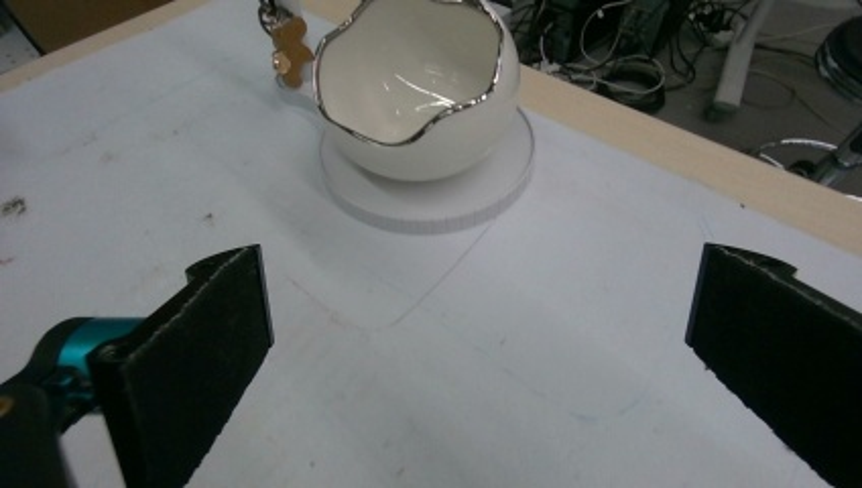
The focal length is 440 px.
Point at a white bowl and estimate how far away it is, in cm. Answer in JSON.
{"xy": [417, 80], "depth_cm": 33.6}
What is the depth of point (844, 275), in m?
0.273
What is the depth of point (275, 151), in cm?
36.1
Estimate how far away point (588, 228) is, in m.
0.302
